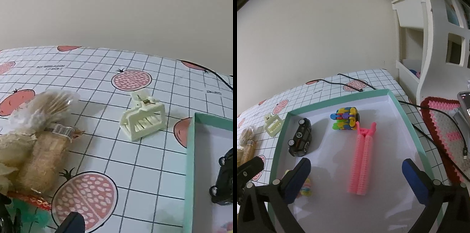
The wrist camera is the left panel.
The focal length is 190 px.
Question: Measure the straight-line distance from the black toy car at (230,175) to the teal-rimmed white tray at (189,164).
Options: 75 mm | 15 mm | 25 mm | 44 mm
Answer: 44 mm

Question: Straight-line distance, the spot at (103,200) to the spot at (227,8)?
Options: 442 mm | 1401 mm | 787 mm
Answer: 442 mm

Question: Checking: how far is the teal-rimmed white tray at (189,164) from my camera right now?
Options: 173 mm | 258 mm
Answer: 173 mm

Question: Tell me the distance from the viewpoint to the black toy car at (230,175).
Options: 148 mm | 88 mm
Answer: 148 mm

Question: Please tell me the depth of the spot at (209,176) as seen from the camera.
Options: 177 mm | 333 mm
Answer: 177 mm

Question: How far away from the viewer does the spot at (105,193) sit?
Options: 87 mm | 173 mm
Answer: 173 mm

Question: Depth reading at the spot at (103,200)?
Options: 168 mm | 327 mm
Answer: 168 mm

